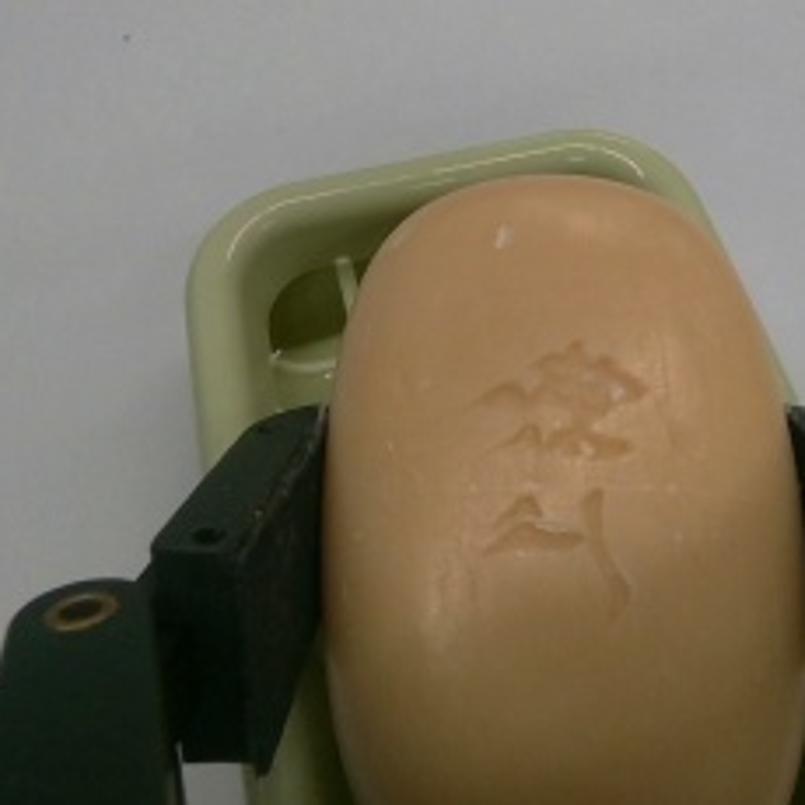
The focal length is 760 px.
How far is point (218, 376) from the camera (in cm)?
11.1
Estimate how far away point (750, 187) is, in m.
0.16
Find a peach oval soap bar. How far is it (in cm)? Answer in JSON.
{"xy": [568, 582], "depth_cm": 7.3}
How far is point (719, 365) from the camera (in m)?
0.08
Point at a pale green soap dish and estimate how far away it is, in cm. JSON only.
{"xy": [288, 250], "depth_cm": 12.5}
